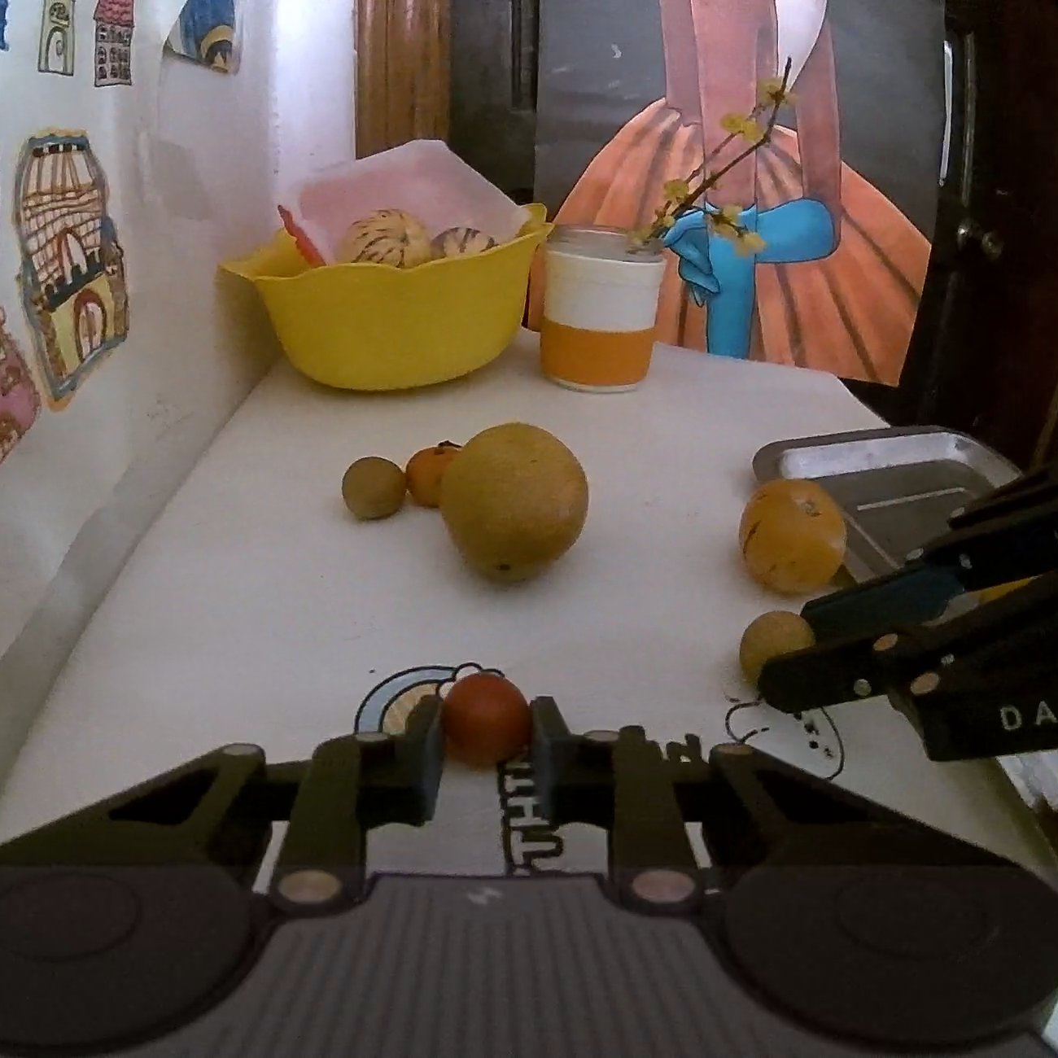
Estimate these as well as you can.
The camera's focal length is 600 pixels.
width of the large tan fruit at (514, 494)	0.055 meters
